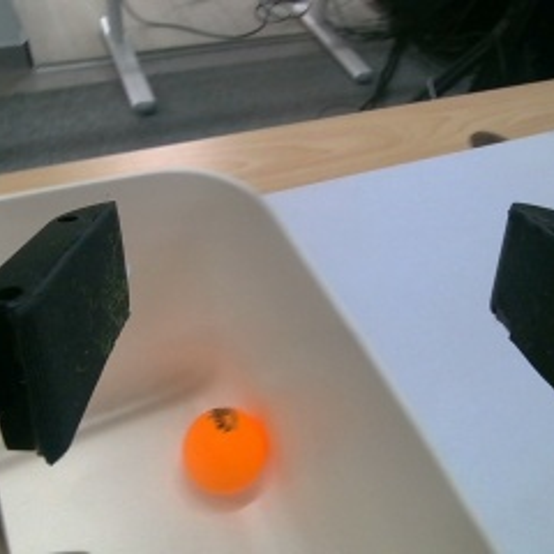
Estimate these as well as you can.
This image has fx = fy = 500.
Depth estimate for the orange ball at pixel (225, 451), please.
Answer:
The orange ball at pixel (225, 451) sits 238 millimeters from the camera.
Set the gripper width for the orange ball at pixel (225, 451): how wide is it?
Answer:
A grasp on the orange ball at pixel (225, 451) requires a jaw opening of about 43 millimeters.
